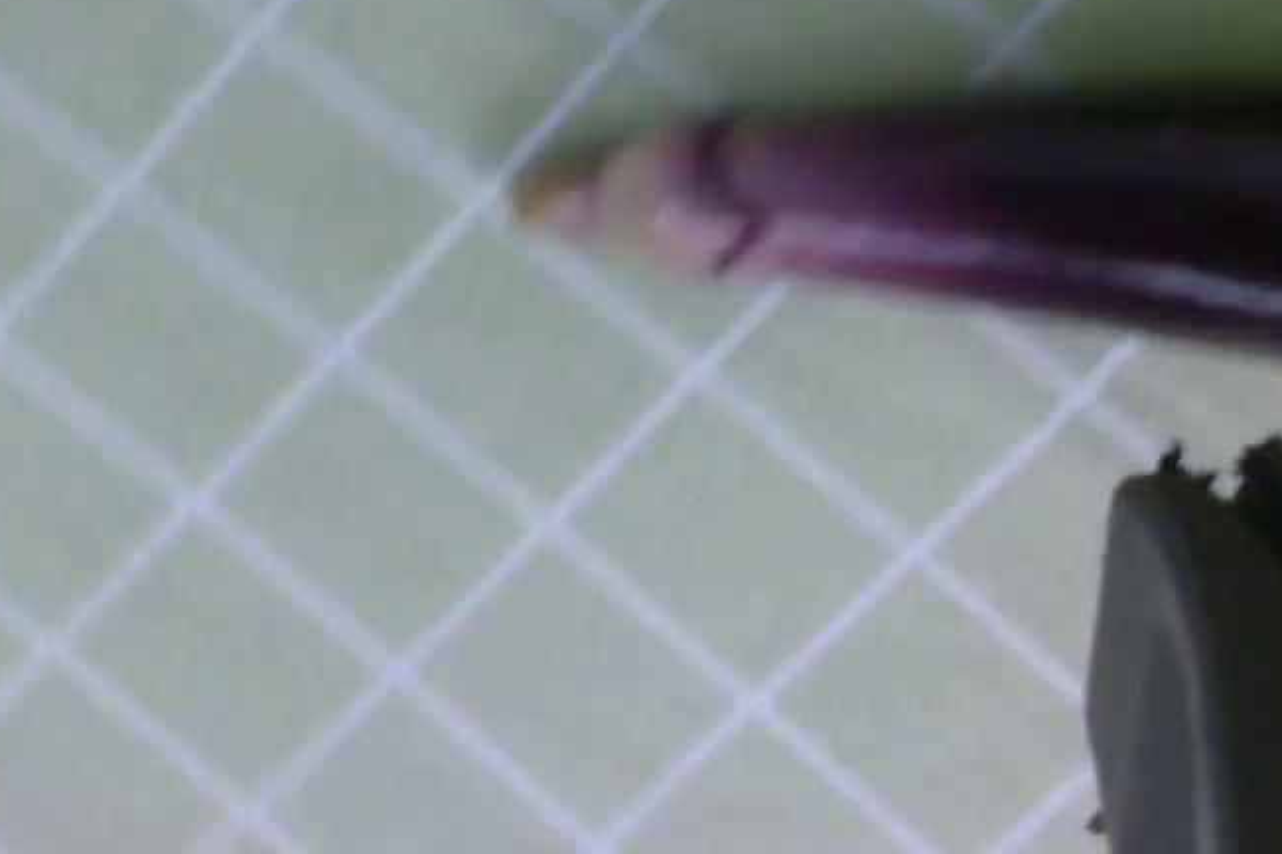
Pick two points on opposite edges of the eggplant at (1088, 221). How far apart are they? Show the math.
Real size ≈ 3.4 cm
Opposite edges: (1075, 315), (1108, 91)
Size in pixels = sqrt((1108 - 1075)^2 + (315 - 91)^2) = 226 px
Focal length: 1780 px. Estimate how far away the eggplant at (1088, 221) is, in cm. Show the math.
Distance from the camera = focal length * real size / size in pixels = 1780 * 3.4 / 226 = 26.8 cm
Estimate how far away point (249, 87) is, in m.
0.31
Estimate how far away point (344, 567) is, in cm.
31.8
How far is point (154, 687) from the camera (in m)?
0.32
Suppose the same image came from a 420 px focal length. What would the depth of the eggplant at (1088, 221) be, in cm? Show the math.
Distance from the camera = focal length * real size / size in pixels = 420 * 3.4 / 226 = 6.3 cm
